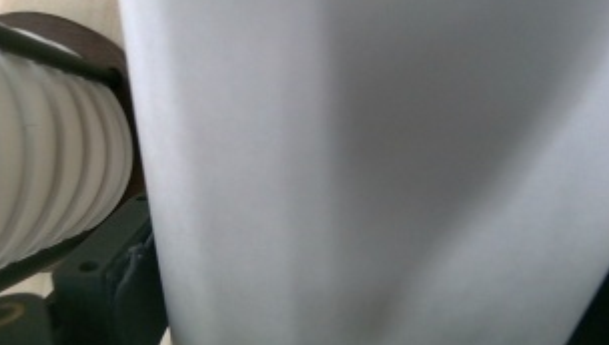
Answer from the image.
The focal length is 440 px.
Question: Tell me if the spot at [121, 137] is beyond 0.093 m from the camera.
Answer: yes

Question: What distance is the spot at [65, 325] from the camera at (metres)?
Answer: 0.061 m

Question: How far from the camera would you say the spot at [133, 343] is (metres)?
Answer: 0.067 m

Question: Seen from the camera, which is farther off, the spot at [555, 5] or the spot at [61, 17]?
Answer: the spot at [61, 17]

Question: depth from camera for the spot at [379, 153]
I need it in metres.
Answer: 0.045 m

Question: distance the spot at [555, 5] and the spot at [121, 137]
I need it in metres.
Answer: 0.155 m

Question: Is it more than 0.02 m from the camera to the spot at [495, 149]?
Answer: yes

